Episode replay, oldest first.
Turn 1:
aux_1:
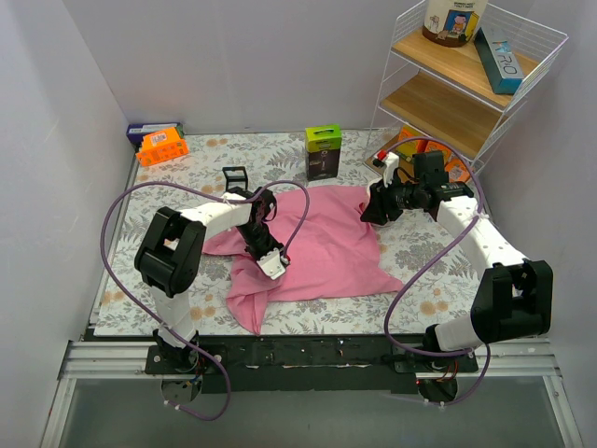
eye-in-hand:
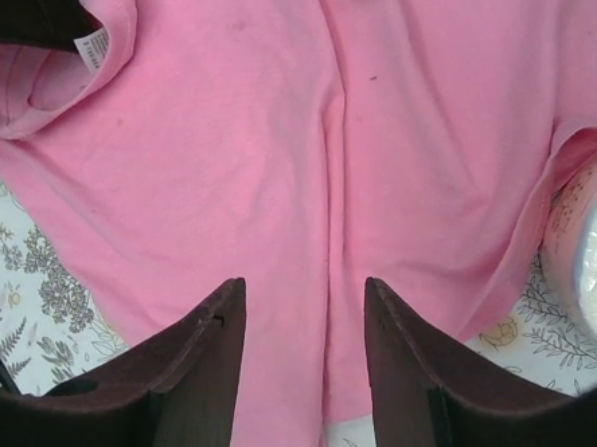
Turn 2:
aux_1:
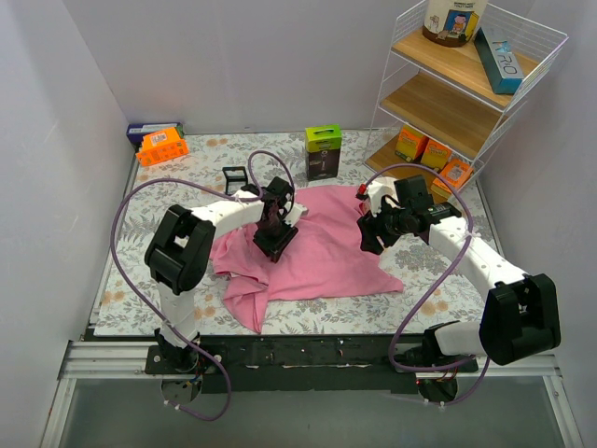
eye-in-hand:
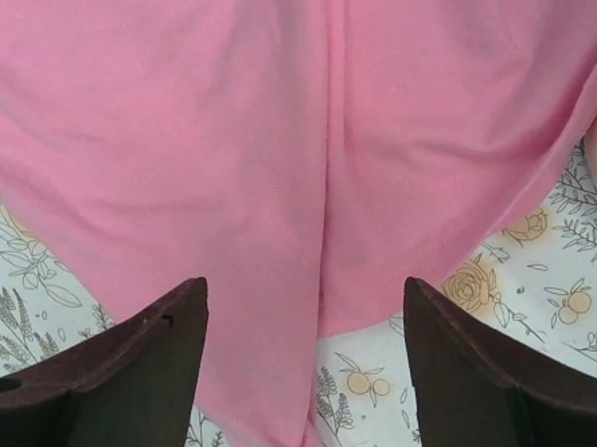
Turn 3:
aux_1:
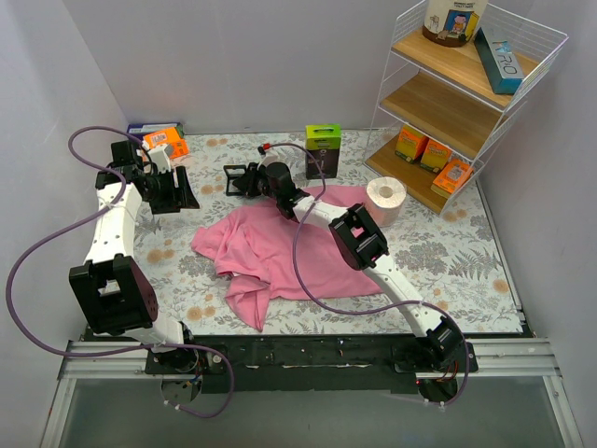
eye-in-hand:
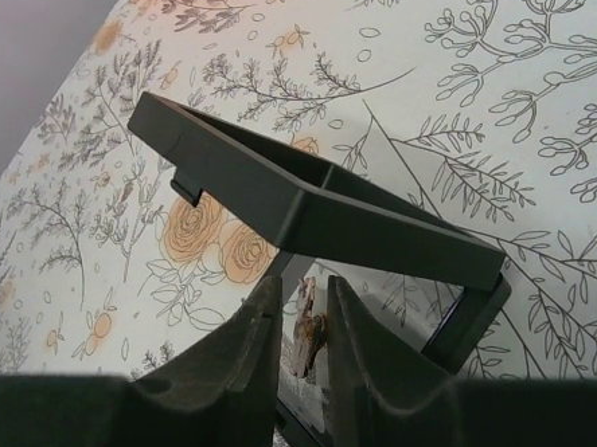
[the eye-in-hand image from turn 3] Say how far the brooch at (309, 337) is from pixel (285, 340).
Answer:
~0.022 metres
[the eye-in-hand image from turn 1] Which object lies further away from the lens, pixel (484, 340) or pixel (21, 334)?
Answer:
Pixel (21, 334)
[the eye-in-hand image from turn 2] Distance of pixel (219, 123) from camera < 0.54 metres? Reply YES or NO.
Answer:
YES
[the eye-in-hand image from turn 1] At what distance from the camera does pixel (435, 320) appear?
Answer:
~0.275 metres
